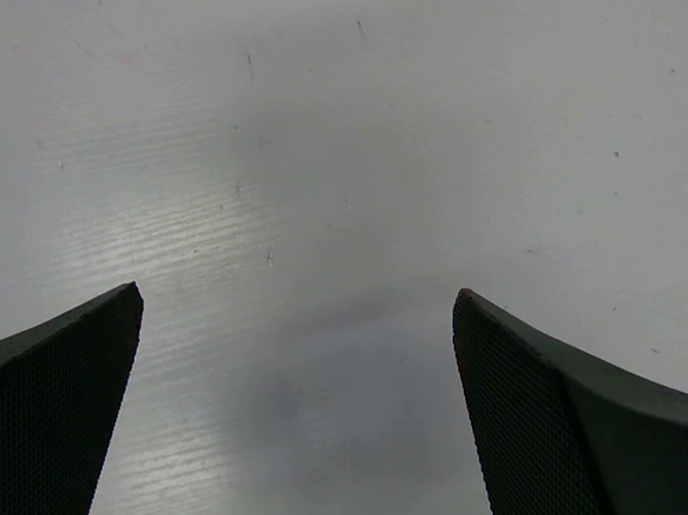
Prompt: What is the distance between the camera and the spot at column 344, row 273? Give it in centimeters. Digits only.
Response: 28.6

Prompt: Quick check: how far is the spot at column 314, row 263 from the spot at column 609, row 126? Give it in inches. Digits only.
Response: 7.4

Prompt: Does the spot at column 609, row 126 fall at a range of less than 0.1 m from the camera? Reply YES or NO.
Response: NO

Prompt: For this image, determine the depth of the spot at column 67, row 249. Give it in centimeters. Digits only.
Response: 26.4

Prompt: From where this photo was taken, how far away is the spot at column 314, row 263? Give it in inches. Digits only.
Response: 11.2

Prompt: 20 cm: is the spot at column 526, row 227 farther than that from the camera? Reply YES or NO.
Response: YES

